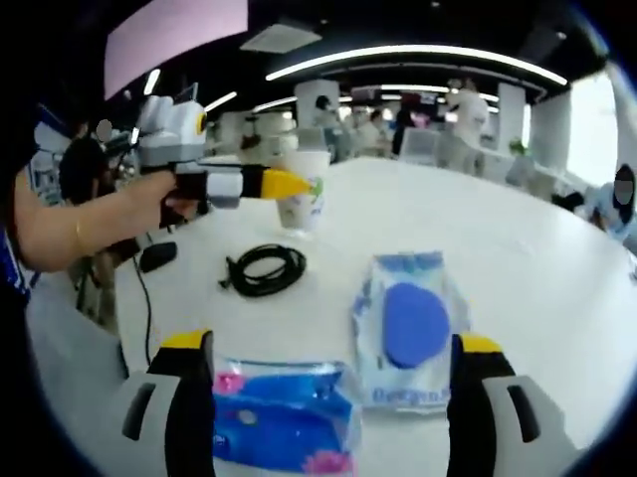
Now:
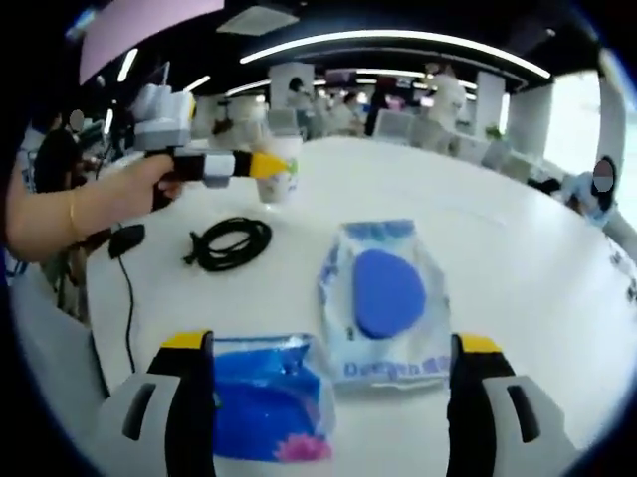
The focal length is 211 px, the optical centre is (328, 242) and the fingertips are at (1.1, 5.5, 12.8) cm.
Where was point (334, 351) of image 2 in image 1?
[365, 378]
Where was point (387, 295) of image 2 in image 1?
[415, 327]
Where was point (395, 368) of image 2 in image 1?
[417, 395]
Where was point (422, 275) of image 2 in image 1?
[448, 308]
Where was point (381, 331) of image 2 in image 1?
[407, 361]
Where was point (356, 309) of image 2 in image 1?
[385, 340]
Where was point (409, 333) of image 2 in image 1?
[432, 363]
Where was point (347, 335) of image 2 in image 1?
[377, 364]
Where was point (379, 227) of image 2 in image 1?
[410, 260]
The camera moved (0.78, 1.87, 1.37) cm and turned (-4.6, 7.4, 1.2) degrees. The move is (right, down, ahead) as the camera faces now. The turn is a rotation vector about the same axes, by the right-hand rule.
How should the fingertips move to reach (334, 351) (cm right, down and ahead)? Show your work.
Match in image 1: (365, 378)
Lens distortion: too large to triangulate
Depth by eye ≈ 15.1 cm
Right of the camera ≈ 0.5 cm
Down from the camera ≈ 8.6 cm
Offset = (right, down, depth) - fingertips = (0.5, 8.6, 15.1) - (1.1, 5.5, 12.8) = (-0.6, 3.1, 2.3) cm
Between the fingers? no
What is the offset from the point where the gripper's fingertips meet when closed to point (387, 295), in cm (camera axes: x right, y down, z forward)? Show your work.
Match in image 1: (415, 327)
Lens distortion: too large to triangulate
Depth by eye ≈ 19.3 cm
Right of the camera ≈ 5.7 cm
Down from the camera ≈ 5.1 cm
Offset = (right, down, depth) - fingertips = (5.7, 5.1, 19.3) - (1.1, 5.5, 12.8) = (4.6, -0.4, 6.5) cm
Between the fingers? no
